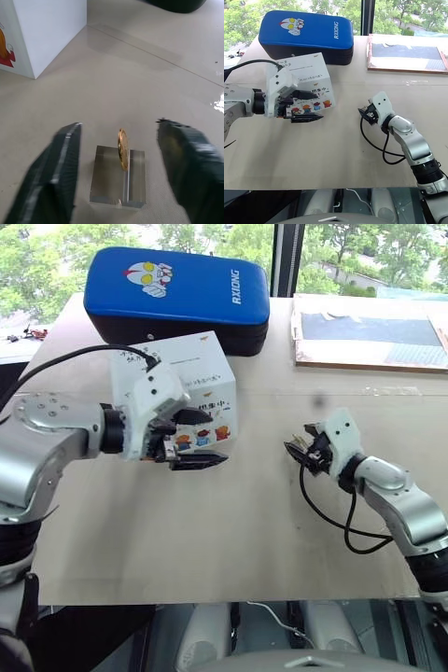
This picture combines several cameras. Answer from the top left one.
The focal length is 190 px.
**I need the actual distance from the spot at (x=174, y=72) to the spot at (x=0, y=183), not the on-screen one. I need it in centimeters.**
17.6 cm

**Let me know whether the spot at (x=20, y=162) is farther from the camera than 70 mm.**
yep

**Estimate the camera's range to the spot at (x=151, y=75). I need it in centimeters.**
18.7 cm

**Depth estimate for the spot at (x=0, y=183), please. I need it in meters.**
0.108 m

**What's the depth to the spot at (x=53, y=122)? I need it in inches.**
5.5 in

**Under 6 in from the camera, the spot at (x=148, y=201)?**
yep

